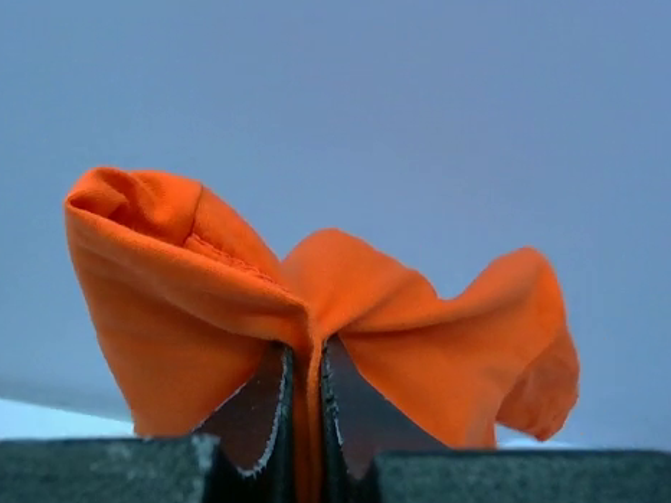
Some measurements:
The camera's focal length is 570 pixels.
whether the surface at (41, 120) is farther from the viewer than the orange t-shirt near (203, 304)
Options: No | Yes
Yes
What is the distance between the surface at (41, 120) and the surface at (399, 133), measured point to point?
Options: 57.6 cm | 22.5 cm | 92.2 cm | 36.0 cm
36.0 cm
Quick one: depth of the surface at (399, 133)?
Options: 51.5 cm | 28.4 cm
51.5 cm
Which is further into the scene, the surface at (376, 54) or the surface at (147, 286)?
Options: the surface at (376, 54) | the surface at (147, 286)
the surface at (376, 54)
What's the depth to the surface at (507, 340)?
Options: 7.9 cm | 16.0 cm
16.0 cm
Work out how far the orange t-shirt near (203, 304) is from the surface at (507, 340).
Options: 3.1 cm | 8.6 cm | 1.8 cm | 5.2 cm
8.6 cm
